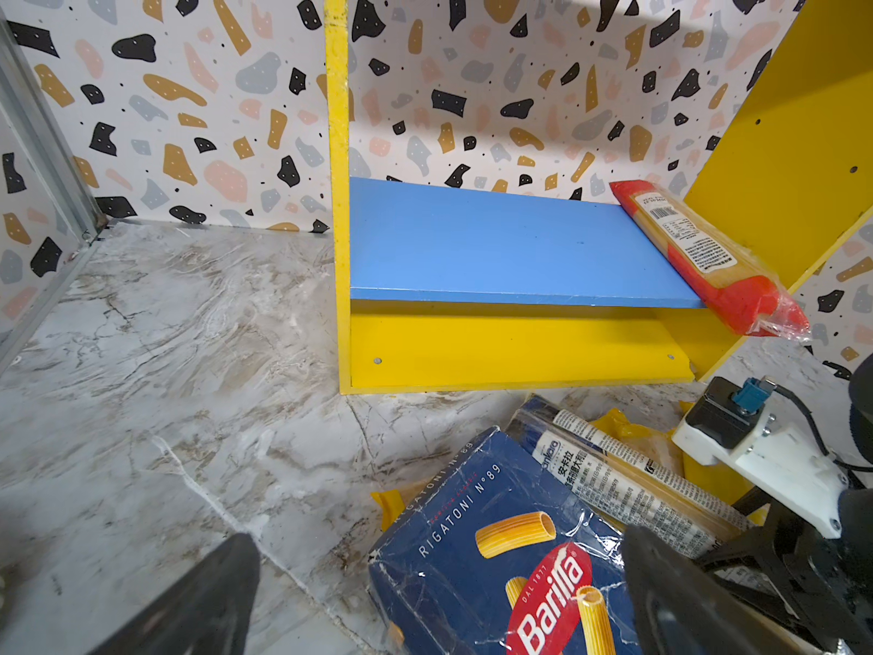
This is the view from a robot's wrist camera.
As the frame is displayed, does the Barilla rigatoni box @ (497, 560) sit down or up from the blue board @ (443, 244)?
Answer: Down
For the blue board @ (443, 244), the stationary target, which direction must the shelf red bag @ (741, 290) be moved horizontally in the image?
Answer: Left
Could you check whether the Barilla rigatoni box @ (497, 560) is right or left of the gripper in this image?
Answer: Right
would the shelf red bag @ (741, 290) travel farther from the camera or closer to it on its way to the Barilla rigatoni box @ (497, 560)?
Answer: Closer
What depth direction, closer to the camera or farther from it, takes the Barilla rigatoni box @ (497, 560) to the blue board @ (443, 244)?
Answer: Farther
